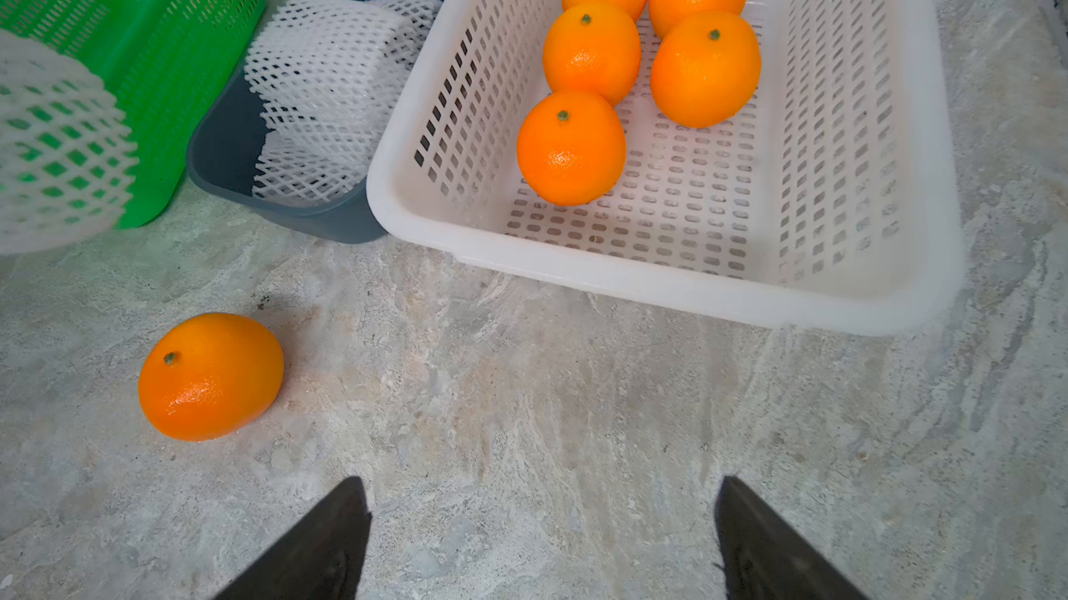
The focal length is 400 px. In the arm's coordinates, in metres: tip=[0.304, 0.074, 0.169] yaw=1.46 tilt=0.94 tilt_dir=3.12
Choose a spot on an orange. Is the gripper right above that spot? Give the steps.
Orange: at (210, 378)
Where the gripper would land: (571, 489)
Offset right in the image ≈ -0.213 m
Offset up in the image ≈ 0.055 m
Image right, in the arm's axes = (cos(yaw), sin(yaw)) = (cos(1.46), sin(1.46)) = (0.111, 0.994)
Image up, in the arm's axes = (-sin(yaw), cos(yaw)) = (-0.994, 0.111)
Move = offset right × image right + offset up × image up = -0.213 × (0.111, 0.994) + 0.055 × (-0.994, 0.111) = (-0.078, -0.206) m
Target = tip + move = (0.304, 0.074) + (-0.078, -0.206) = (0.226, -0.132) m
Length of the move = √((-0.078)² + (-0.206)²) = 0.220 m
Lined up (within 0.02 m)? 0.220 ≥ 0.02, so no
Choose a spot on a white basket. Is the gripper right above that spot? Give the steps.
White basket: at (801, 205)
Where the gripper would land: (571, 489)
Offset right in the image ≈ 0.151 m
Offset up in the image ≈ 0.148 m
Image right, in the arm's axes = (cos(yaw), sin(yaw)) = (cos(1.46), sin(1.46)) = (0.111, 0.994)
Image up, in the arm's axes = (-sin(yaw), cos(yaw)) = (-0.994, 0.111)
Move = offset right × image right + offset up × image up = 0.151 × (0.111, 0.994) + 0.148 × (-0.994, 0.111) = (-0.130, 0.167) m
Target = tip + move = (0.304, 0.074) + (-0.130, 0.167) = (0.174, 0.241) m
Length of the move = √((-0.130)² + 0.167²) = 0.212 m
Lined up (within 0.02 m)? 0.212 ≥ 0.02, so no
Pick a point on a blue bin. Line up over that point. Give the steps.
Blue bin: at (226, 143)
Where the gripper would land: (571, 489)
Offset right in the image ≈ -0.262 m
Offset up in the image ≈ 0.225 m
Image right, in the arm's axes = (cos(yaw), sin(yaw)) = (cos(1.46), sin(1.46)) = (0.111, 0.994)
Image up, in the arm's axes = (-sin(yaw), cos(yaw)) = (-0.994, 0.111)
Move = offset right × image right + offset up × image up = -0.262 × (0.111, 0.994) + 0.225 × (-0.994, 0.111) = (-0.253, -0.235) m
Target = tip + move = (0.304, 0.074) + (-0.253, -0.235) = (0.051, -0.161) m
Length of the move = √((-0.253)² + (-0.235)²) = 0.345 m
Already lined up (within 0.02 m)? 0.345 ≥ 0.02, so no
